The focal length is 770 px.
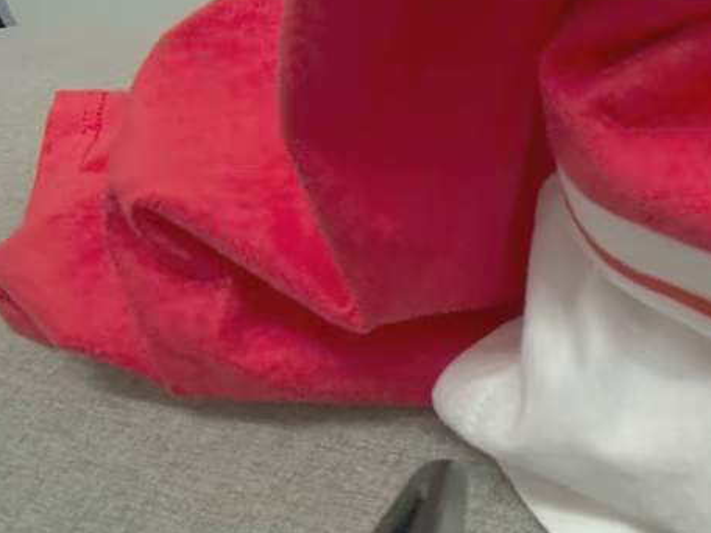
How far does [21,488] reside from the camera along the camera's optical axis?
190 mm

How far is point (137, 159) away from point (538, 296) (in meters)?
0.087

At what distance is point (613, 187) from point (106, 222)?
11.3 cm

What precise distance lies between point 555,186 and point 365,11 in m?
0.041

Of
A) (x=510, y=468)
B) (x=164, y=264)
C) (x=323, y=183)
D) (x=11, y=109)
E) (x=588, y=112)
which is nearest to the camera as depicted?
(x=588, y=112)

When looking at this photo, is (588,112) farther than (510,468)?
No

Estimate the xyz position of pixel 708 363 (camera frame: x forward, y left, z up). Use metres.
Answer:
(0.107, -0.051, -0.014)

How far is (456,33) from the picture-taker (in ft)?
0.343

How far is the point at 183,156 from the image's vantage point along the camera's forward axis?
173mm

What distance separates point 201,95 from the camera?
18.8cm

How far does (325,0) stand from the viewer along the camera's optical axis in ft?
0.332

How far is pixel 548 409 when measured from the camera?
0.396 ft

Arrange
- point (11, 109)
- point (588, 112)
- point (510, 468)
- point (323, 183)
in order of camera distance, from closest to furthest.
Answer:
1. point (588, 112)
2. point (323, 183)
3. point (510, 468)
4. point (11, 109)

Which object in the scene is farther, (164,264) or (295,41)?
(164,264)

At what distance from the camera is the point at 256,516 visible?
16.1 centimetres

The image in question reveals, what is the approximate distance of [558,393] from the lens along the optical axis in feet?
0.393

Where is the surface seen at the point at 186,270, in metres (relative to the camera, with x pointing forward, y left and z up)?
(0.169, 0.031, -0.001)

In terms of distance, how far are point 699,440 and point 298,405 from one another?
97 millimetres

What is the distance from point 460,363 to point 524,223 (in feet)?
0.107

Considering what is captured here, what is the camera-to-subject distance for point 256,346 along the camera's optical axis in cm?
16.4

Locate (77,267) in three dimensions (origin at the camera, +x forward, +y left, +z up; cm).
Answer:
(20.5, 6.1, -0.1)

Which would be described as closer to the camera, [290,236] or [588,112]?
[588,112]

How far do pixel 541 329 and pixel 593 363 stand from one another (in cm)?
1.1
